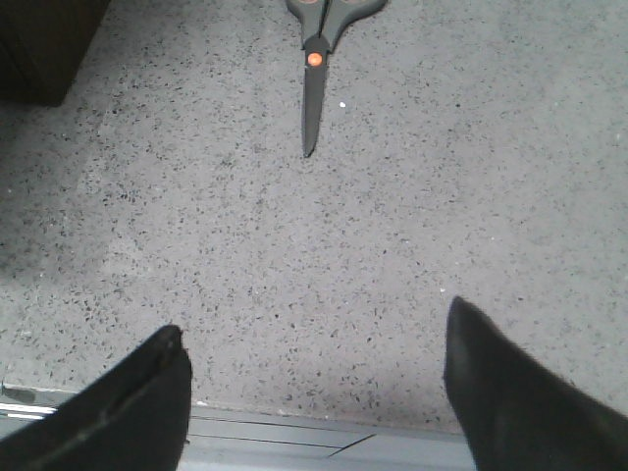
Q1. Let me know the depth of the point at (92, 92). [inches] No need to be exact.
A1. About 13 inches.

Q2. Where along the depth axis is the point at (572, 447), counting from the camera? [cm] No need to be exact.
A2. About 6 centimeters.

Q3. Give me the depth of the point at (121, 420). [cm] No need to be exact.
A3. About 8 centimeters.

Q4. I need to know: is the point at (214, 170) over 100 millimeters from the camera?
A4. Yep.

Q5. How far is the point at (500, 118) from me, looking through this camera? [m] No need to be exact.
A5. About 0.34 meters.

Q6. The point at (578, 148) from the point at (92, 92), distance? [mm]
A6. About 329 millimeters.

